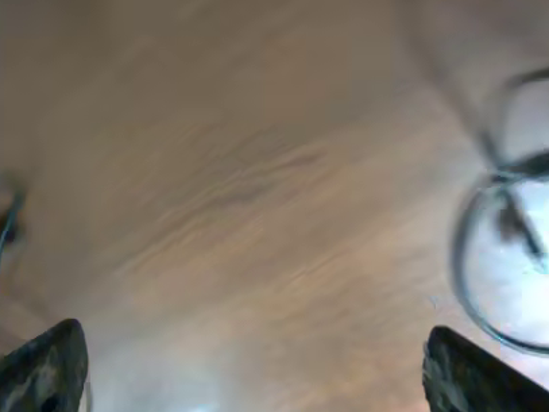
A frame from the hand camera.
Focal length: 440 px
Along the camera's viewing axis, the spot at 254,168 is 329mm out.
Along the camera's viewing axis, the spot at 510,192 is 306mm out.
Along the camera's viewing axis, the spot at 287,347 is 373mm out.
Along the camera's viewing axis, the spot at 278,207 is 335mm out.
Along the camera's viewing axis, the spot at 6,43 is 327mm out.
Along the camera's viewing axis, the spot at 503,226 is 314mm out.
